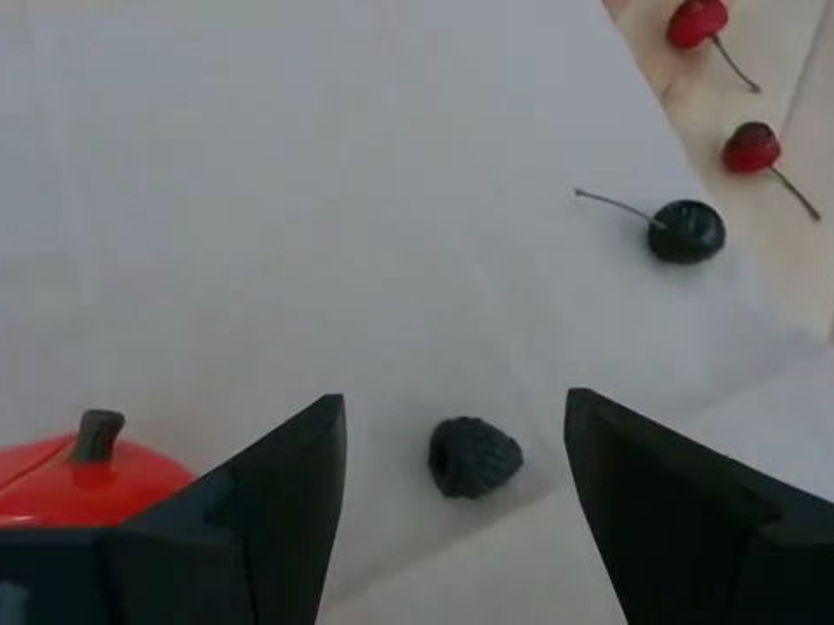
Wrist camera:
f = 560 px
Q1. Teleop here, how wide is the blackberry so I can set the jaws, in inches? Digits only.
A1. 1.1

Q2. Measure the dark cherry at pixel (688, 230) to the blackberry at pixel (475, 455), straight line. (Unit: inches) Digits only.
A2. 4.5

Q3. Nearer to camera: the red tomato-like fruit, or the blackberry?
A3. red tomato-like fruit

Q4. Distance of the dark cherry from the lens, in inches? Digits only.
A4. 7.9

